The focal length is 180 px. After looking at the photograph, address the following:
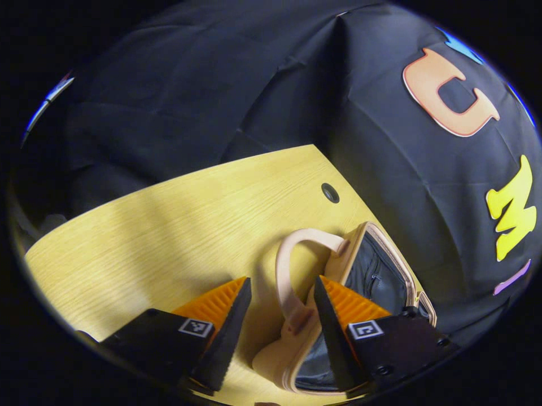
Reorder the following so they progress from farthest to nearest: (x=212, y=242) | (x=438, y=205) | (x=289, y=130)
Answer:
(x=289, y=130) → (x=438, y=205) → (x=212, y=242)

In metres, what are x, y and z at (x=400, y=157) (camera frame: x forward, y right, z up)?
(0.306, 0.279, 0.116)

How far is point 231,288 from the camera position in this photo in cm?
10.6

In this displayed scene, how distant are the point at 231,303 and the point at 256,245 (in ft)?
0.327

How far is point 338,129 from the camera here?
363mm

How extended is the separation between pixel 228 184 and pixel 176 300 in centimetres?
15.1

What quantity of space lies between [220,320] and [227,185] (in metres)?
0.165

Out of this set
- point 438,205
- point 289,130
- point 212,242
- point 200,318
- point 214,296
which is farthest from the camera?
point 289,130

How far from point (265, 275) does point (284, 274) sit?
0.031 meters

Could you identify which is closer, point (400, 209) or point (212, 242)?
point (212, 242)

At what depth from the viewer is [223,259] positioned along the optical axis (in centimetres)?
15.7

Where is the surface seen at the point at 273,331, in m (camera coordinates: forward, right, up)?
(0.135, -0.002, -0.146)

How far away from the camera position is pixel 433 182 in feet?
0.894

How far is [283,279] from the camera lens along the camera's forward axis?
144mm

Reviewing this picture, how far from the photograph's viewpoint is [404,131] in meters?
0.272

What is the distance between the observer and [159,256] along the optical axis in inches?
4.94

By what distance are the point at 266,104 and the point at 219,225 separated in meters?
0.415

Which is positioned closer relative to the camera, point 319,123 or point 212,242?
point 212,242

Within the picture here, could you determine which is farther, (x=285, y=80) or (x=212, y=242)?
(x=285, y=80)

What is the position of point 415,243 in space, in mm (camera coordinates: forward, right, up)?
(352, 385, -124)

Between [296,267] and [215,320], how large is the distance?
14.3cm

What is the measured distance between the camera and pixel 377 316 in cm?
6.3

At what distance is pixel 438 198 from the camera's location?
0.906ft
